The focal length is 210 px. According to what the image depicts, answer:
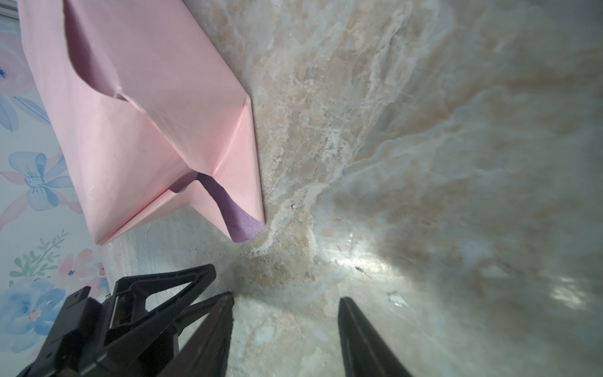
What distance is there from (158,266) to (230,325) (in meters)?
0.28

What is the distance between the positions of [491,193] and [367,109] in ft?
0.20

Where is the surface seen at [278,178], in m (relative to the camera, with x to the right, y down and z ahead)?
(-0.005, -0.006, 0.146)

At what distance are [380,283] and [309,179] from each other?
6.8cm

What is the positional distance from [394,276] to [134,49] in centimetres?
17.4

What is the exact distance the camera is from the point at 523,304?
8.3cm

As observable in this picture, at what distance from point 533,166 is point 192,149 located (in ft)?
0.51

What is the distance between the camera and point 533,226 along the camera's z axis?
77mm

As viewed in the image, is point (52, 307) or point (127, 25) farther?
point (52, 307)

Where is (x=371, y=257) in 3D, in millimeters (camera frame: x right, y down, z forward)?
(47, 36, 117)

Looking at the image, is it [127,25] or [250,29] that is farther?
[250,29]

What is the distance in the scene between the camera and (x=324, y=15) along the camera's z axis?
0.354 feet

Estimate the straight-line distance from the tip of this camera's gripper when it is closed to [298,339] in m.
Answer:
0.09

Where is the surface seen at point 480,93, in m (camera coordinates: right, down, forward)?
(0.073, -0.034, 0.080)

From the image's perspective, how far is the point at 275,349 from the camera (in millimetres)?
182

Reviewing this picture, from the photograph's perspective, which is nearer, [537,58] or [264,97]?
[537,58]

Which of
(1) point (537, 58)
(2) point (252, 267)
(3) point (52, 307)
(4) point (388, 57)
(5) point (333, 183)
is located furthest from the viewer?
(3) point (52, 307)

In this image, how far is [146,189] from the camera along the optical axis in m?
0.15

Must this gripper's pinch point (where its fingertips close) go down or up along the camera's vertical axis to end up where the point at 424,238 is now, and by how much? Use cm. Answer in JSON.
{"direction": "up", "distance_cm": 2.8}

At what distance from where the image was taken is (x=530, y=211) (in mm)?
77

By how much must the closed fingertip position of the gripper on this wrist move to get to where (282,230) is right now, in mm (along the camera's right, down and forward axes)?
(-1, -22, 58)

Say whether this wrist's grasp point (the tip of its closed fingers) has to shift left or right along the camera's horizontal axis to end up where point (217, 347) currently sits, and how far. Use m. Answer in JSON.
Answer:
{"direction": "left", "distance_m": 0.023}

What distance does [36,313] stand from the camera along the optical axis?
20.49 inches

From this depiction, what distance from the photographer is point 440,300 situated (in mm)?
100

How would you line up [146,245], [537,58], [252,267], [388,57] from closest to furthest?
[537,58], [388,57], [252,267], [146,245]

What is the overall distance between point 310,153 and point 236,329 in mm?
187

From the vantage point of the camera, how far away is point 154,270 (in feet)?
1.08
